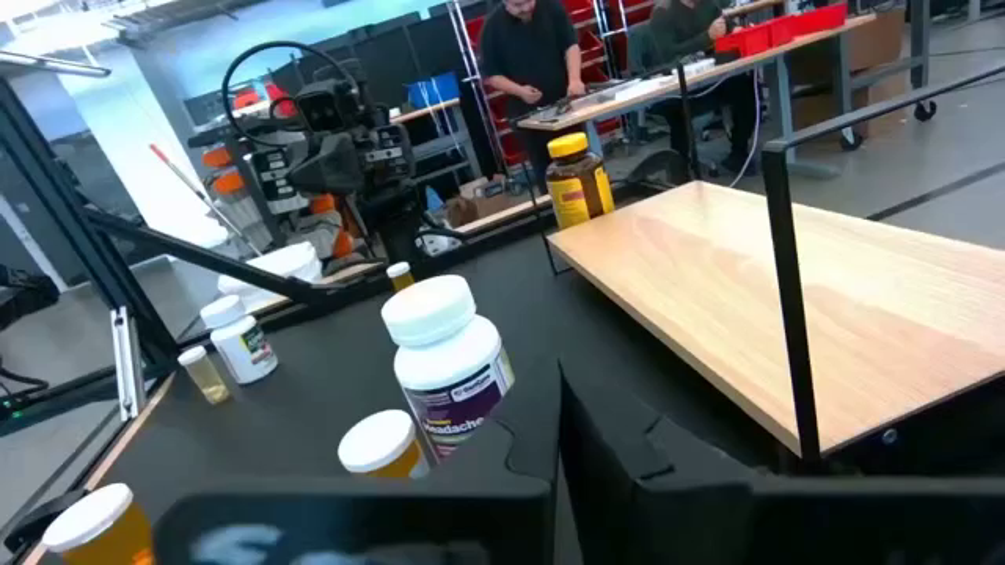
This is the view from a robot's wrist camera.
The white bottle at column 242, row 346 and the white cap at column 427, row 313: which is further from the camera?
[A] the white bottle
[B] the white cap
A
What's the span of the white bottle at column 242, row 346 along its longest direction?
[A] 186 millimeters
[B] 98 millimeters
B
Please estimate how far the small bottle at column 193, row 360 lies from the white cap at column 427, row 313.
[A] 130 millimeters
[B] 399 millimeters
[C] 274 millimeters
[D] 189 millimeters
B
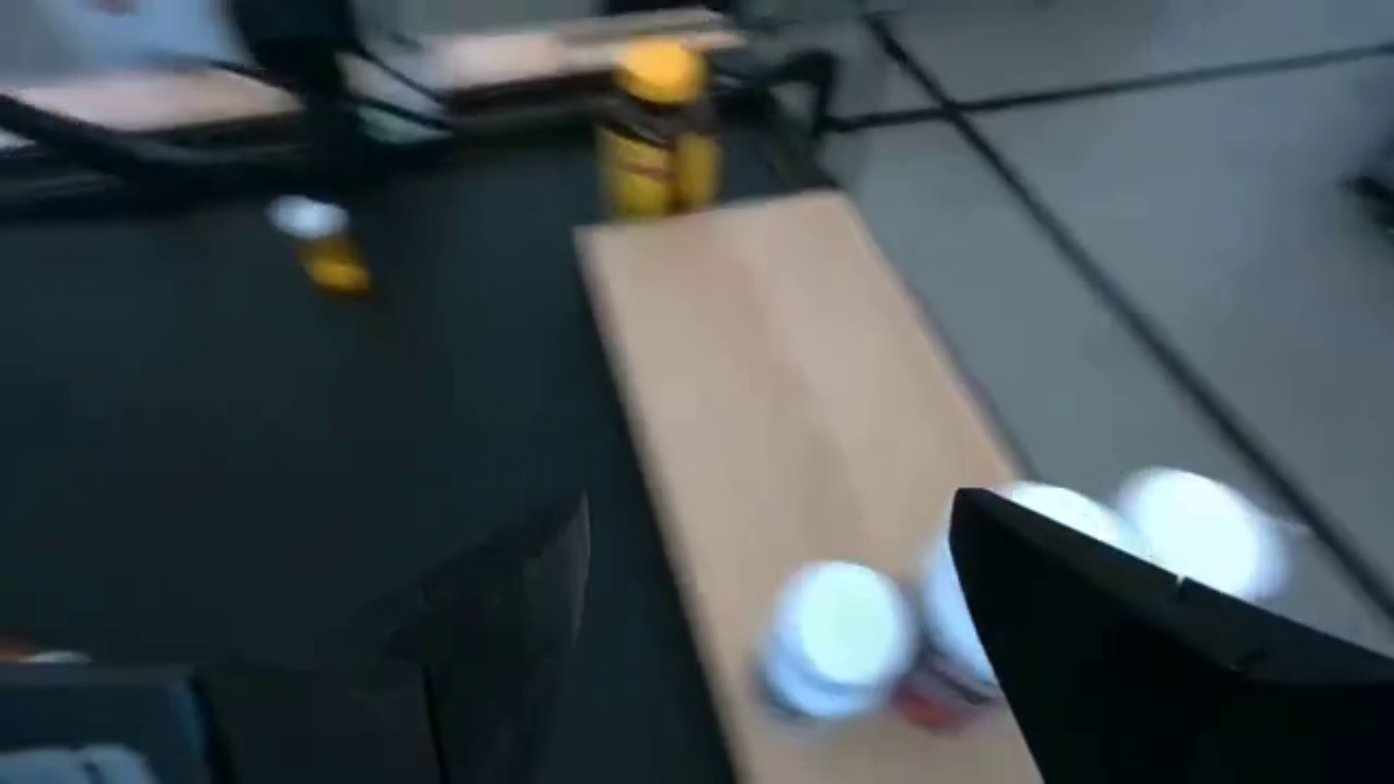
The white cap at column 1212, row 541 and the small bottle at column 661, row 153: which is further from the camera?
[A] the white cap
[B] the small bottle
B
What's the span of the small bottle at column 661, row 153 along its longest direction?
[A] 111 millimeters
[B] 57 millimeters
A
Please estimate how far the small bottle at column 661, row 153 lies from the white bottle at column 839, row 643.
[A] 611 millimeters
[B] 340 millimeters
B
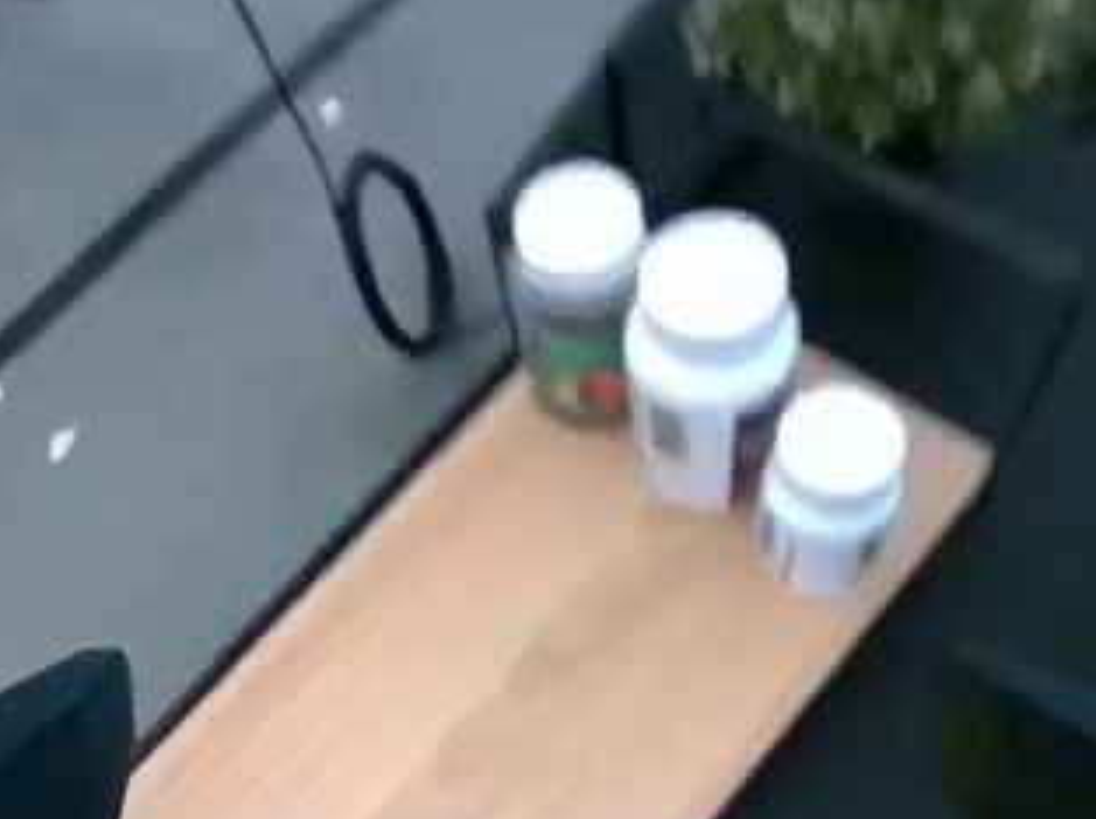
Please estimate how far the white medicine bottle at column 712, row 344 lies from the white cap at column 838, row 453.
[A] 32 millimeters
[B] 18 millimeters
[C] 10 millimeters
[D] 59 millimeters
D
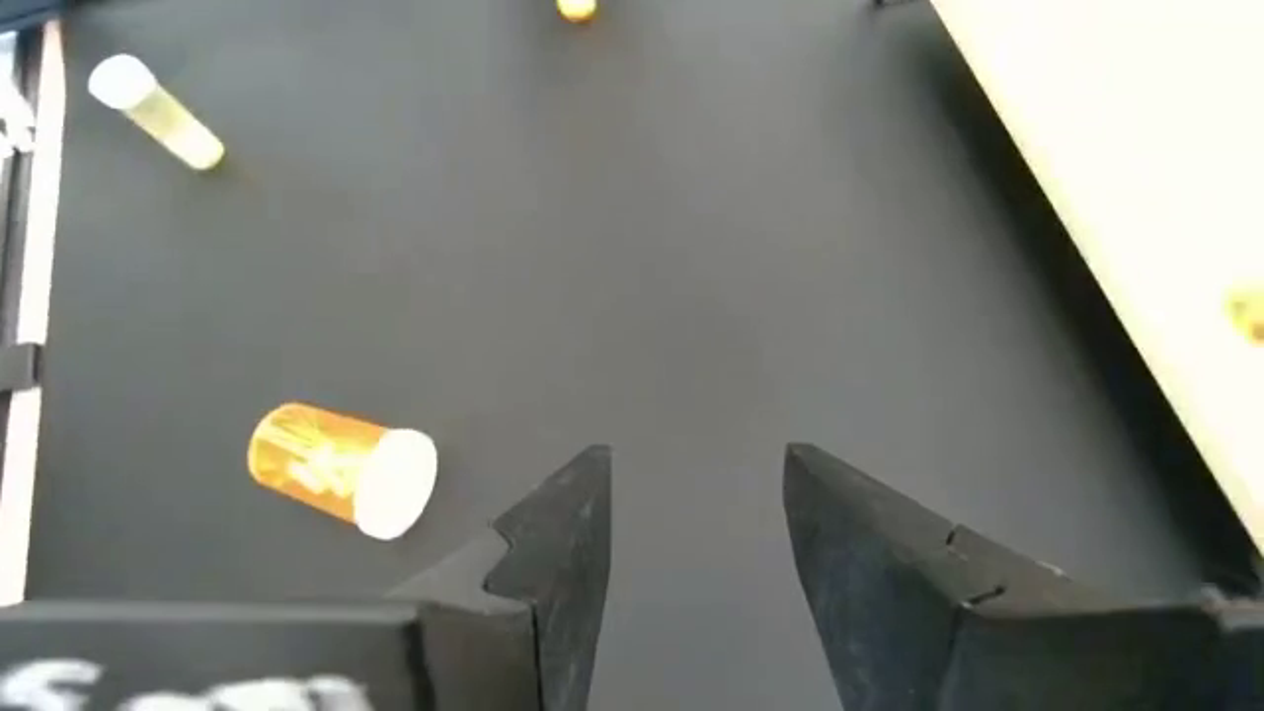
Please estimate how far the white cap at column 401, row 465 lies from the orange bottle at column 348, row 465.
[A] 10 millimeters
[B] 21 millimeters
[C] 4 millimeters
B
